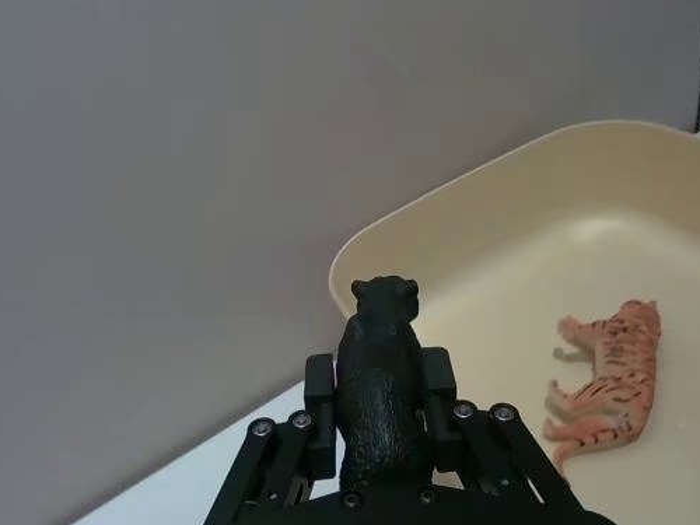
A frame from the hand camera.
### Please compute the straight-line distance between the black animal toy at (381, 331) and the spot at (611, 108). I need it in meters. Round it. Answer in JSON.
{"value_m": 0.35}

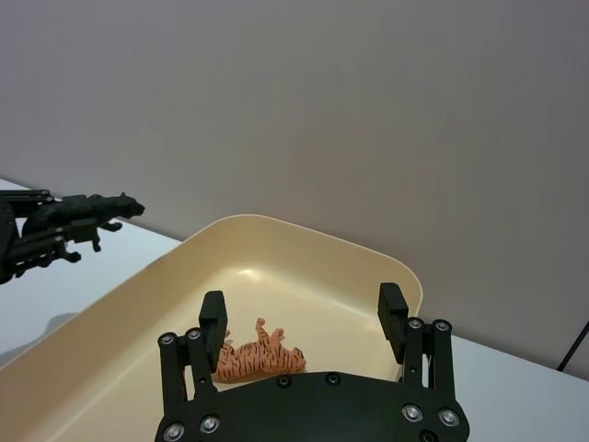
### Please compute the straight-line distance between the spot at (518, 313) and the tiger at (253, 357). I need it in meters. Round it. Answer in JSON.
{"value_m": 0.27}

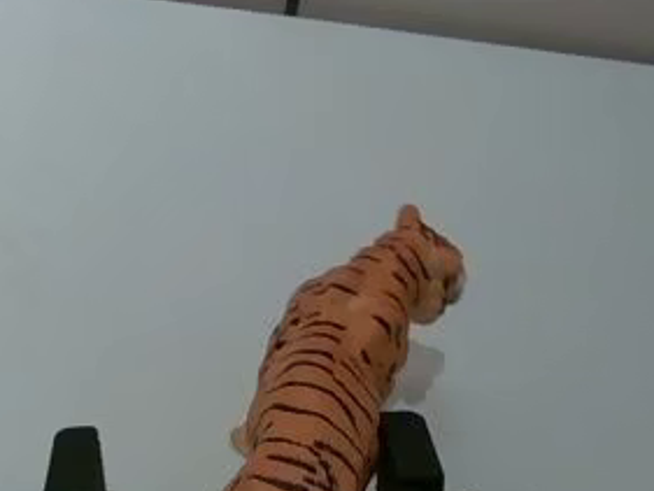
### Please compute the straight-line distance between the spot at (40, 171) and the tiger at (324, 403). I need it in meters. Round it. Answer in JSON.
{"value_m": 0.14}

